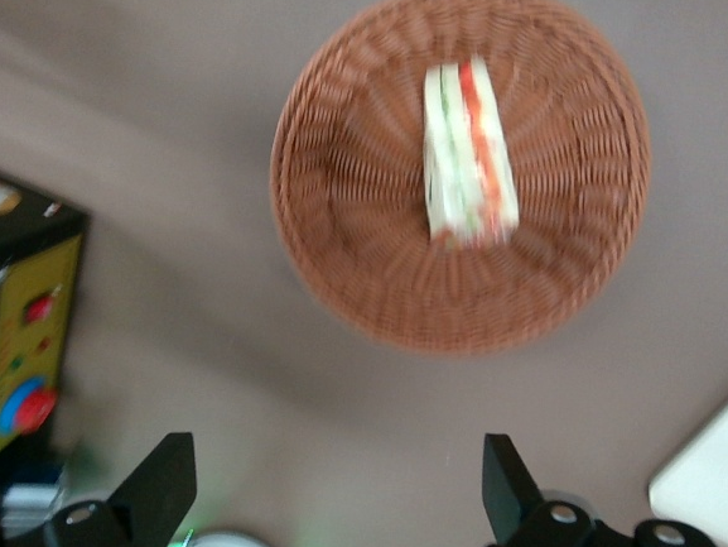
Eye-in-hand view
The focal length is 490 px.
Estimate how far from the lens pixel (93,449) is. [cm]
61 centimeters
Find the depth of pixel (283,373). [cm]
53 centimeters
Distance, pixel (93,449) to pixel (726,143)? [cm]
75 centimeters
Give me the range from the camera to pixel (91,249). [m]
0.51 meters
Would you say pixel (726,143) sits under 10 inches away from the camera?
no
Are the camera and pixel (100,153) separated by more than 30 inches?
no
